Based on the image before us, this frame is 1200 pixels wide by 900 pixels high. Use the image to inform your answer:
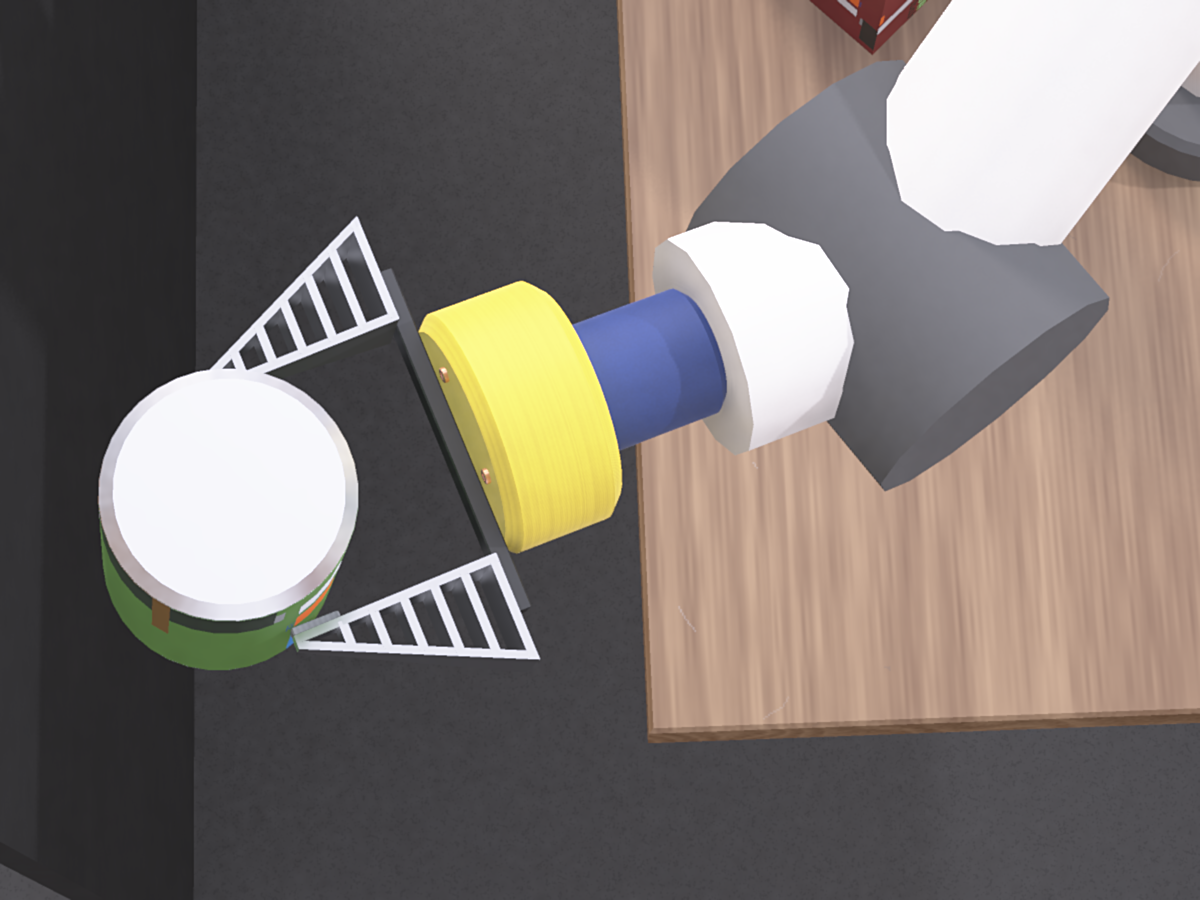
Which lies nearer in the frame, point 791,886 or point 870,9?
point 870,9

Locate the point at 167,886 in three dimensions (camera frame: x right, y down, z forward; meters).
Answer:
(-0.303, 0.306, 1.840)

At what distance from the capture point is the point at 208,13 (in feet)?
7.06

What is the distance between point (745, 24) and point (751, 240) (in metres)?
0.42

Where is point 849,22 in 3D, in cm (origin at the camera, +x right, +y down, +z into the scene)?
(11.5, -19.6, 120.4)

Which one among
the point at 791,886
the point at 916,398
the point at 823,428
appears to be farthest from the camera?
the point at 791,886

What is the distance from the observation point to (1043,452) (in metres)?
1.16

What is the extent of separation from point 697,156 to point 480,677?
2.861 ft

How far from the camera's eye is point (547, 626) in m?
2.02

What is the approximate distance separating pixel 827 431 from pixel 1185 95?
0.22 m

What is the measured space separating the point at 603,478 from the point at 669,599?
35.0cm

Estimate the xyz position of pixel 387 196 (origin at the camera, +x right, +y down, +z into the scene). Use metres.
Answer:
(-0.171, -0.204, 2.108)

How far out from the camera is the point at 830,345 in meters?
0.82

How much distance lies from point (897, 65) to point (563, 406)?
0.17 metres

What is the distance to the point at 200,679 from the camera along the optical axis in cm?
200.4

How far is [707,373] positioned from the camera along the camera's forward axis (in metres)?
0.82

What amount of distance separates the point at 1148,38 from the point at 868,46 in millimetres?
427

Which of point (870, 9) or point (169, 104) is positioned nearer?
point (870, 9)

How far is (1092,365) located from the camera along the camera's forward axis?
3.851 feet

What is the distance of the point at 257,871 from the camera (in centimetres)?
196.5

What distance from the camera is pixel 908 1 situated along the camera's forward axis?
46.90 inches

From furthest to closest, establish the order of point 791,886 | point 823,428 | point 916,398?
point 791,886 → point 823,428 → point 916,398
